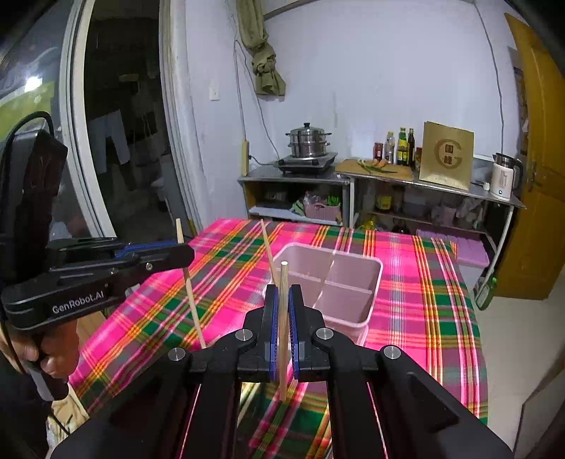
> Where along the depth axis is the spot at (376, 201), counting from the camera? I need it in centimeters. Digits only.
138.1
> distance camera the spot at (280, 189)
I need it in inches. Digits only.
58.9
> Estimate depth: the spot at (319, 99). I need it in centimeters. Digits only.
133.9
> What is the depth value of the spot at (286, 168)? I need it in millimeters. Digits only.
1290
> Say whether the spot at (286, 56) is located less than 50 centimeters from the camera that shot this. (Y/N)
N
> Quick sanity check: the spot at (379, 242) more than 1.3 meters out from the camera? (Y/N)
N
